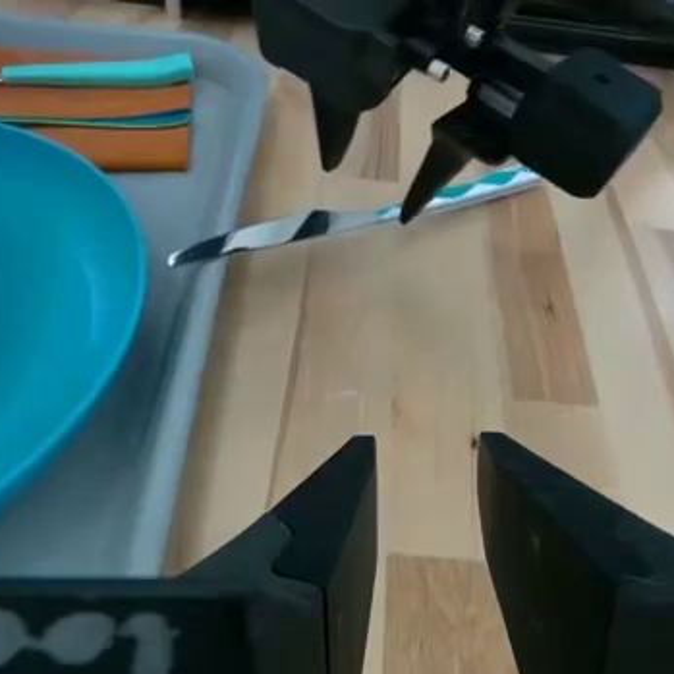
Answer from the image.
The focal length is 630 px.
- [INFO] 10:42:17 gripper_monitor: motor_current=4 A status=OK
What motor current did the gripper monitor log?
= The gripper monitor logged a motor current of 4 A.
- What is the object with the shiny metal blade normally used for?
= Cutting or spreading food
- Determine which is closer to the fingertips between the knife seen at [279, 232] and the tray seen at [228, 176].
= knife
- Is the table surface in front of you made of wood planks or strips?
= Yes, the surface looks like wooden strips.
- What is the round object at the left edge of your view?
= It is a blue plate or shallow bowl.
